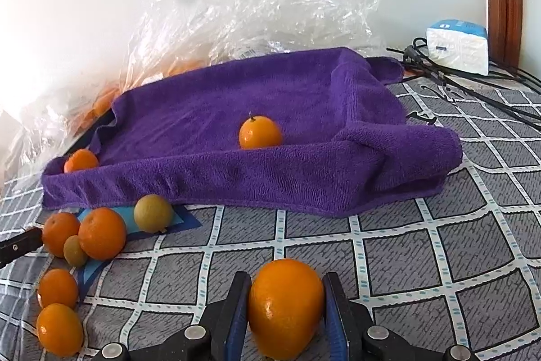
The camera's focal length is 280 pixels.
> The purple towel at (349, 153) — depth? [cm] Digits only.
14.2
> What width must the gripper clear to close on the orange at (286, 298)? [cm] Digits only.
2.8
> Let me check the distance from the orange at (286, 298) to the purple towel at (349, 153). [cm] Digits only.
8.3
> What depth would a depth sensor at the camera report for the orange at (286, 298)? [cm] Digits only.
9.7
